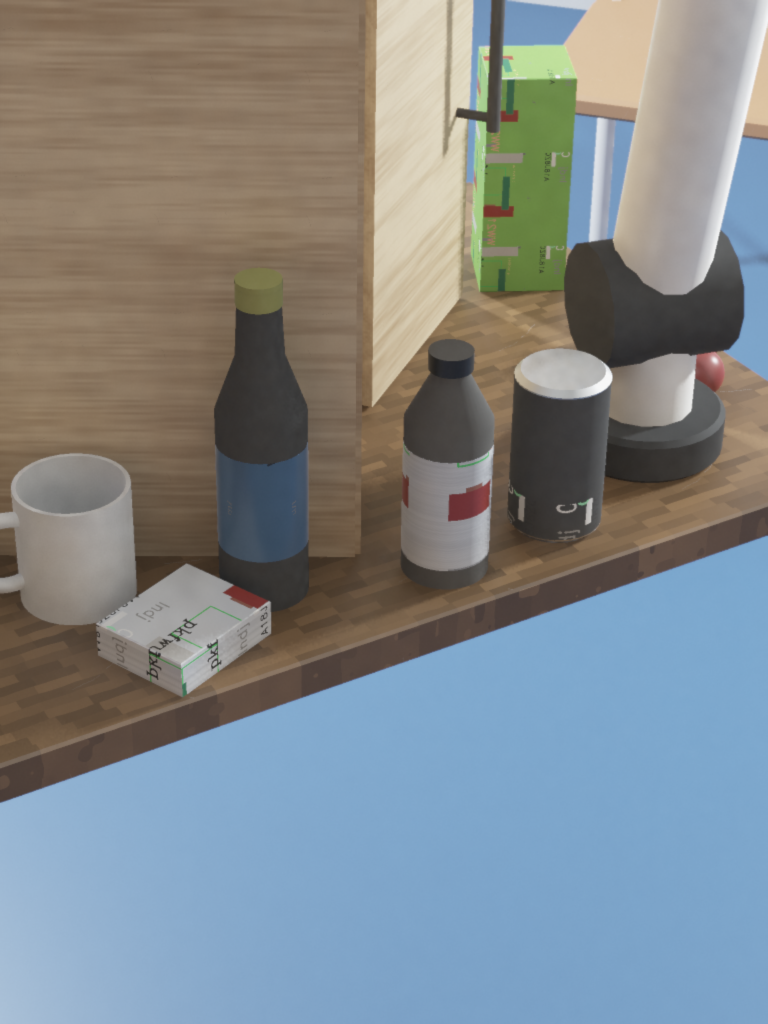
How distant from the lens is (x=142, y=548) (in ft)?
5.015

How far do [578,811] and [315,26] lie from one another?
1.341 meters

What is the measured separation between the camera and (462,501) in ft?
4.811

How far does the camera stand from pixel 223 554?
1.469 m

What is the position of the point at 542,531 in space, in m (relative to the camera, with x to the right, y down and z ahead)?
(0.110, 0.013, 1.544)

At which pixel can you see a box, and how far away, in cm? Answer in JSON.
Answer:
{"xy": [184, 629], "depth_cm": 141.5}

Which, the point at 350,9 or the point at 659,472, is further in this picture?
the point at 659,472

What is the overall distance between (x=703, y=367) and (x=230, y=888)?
939mm

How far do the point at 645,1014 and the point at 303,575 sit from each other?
931 millimetres

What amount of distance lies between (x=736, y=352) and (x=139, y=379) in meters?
2.066

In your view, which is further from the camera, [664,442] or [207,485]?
[664,442]

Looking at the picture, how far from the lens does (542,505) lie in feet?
5.030

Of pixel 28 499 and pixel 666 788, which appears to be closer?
pixel 28 499

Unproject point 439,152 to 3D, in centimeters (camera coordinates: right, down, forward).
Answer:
(4.3, -27.8, 172.6)

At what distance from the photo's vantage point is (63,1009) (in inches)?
87.51

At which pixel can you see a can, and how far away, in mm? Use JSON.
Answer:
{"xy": [558, 445], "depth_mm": 1505}

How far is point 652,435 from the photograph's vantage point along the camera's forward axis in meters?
1.609

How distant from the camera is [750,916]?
7.707 ft

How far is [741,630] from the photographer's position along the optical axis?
9.134ft
